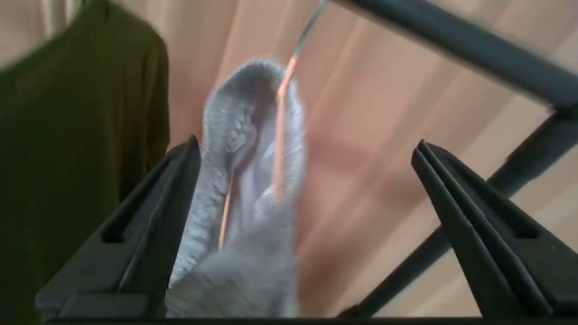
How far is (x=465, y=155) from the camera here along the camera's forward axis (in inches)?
18.71

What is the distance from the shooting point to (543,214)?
538 mm

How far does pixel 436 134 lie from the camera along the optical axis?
456 mm
